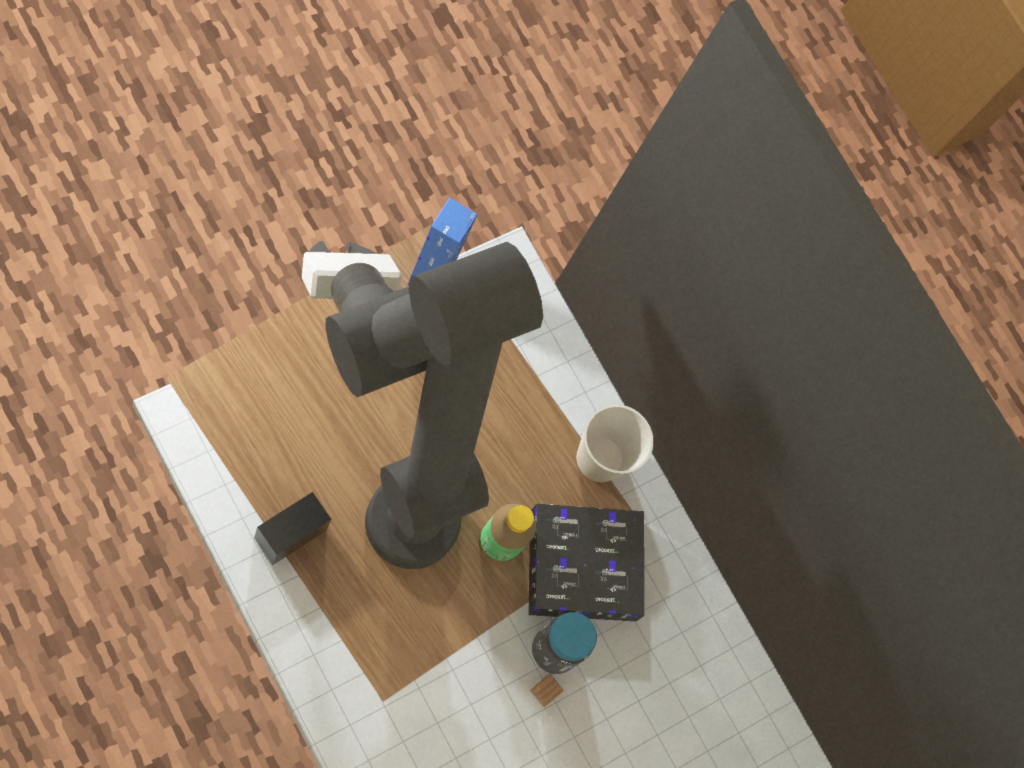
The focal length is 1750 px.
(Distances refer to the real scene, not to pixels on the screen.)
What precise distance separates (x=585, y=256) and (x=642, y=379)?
7.97 inches

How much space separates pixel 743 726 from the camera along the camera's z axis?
2.173m

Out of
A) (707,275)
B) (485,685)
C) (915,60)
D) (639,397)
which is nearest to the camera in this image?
(485,685)

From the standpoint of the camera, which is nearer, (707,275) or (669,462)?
(707,275)

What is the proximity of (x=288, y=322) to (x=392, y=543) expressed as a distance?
319mm

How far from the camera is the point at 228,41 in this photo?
10.165 ft

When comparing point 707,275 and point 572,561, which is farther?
point 707,275

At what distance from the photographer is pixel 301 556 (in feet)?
6.974

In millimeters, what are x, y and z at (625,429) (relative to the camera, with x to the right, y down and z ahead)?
(143, 57, 2213)

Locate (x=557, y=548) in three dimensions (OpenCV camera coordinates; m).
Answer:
(0.056, 0.202, 2.154)

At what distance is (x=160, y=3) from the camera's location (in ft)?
10.152

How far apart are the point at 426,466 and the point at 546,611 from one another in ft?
1.121

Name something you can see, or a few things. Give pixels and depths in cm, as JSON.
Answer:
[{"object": "jar", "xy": [564, 643], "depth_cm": 205.4}, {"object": "block", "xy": [546, 690], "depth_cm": 212.2}]

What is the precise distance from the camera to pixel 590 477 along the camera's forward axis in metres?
2.222

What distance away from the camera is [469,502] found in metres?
1.978

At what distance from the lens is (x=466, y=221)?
209.7cm

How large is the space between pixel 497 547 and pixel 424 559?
90 mm

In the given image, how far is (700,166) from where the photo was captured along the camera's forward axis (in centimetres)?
218.3
